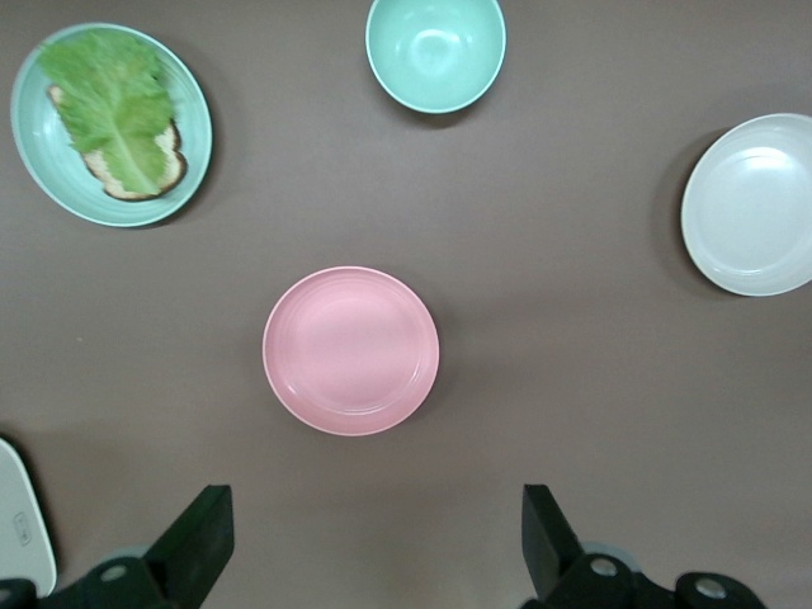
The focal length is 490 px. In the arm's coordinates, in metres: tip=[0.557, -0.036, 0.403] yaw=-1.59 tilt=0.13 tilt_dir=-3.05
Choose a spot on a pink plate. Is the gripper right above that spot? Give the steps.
Pink plate: at (350, 345)
Where the gripper would land: (395, 290)
Error right in the image ≈ -0.055 m
Error up in the image ≈ -0.066 m
Image right, in the arm's axes = (cos(yaw), sin(yaw)) = (cos(-1.59), sin(-1.59)) = (-0.019, -1.000)
Image up, in the arm's axes = (-sin(yaw), cos(yaw)) = (1.000, -0.019)
Move = error right × image right + error up × image up = -0.055 × (-0.019, -1.000) + (-0.066) × (1.000, -0.019) = (-0.065, 0.056) m
Goal = tip + move = (0.557, -0.036) + (-0.065, 0.056) = (0.492, 0.020) m
Length of the move = √((-0.065)² + 0.056²) = 0.086 m
Lined up (within 0.02 m)? 0.086 ≥ 0.02, so no
